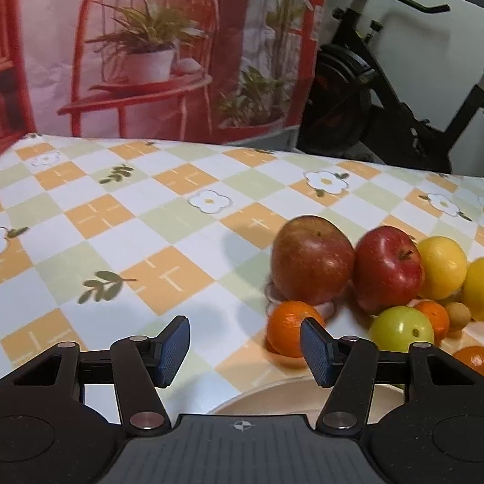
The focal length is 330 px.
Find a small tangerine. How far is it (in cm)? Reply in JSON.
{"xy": [287, 331], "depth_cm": 19.5}
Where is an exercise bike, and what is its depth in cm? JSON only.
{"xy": [385, 93], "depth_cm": 105.9}
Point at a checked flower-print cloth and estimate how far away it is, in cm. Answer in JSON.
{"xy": [96, 222], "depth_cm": 28.7}
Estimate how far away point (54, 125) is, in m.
0.610
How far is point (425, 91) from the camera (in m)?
1.134
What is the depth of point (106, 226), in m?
0.285
